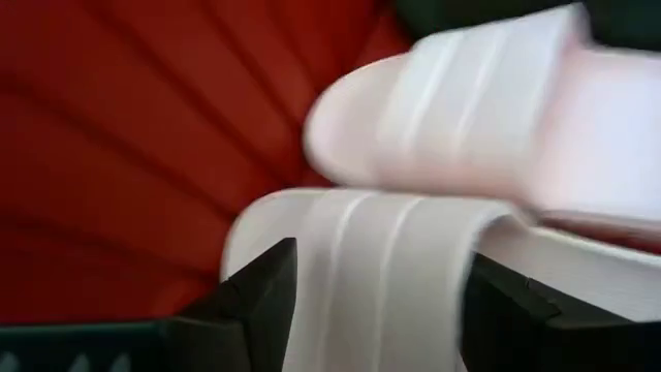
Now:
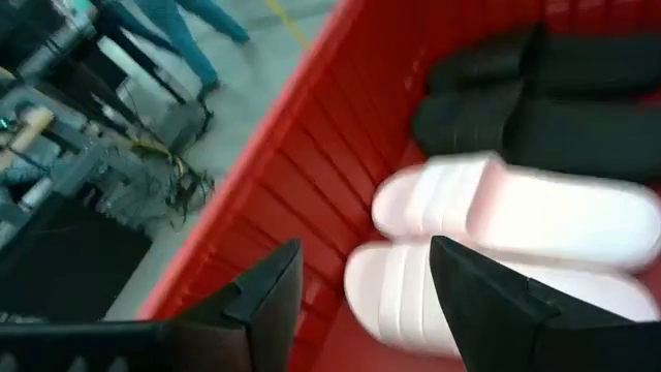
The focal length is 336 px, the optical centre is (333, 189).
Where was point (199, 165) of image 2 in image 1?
hidden
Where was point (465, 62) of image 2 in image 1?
out of view
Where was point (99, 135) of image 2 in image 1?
out of view
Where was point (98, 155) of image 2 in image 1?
out of view
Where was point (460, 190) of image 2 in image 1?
[503, 81]
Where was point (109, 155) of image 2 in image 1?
out of view
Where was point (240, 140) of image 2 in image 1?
hidden
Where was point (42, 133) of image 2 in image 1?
out of view
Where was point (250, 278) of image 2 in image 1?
on the gripper
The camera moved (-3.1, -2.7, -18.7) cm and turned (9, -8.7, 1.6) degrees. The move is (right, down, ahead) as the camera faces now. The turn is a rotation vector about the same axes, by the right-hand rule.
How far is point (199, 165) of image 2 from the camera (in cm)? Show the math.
Match in image 1: hidden, so can't triangulate
Depth by eye: about 229.1 cm
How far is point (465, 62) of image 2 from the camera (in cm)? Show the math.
Match in image 1: out of view, so can't triangulate
Depth by eye: about 41.8 cm
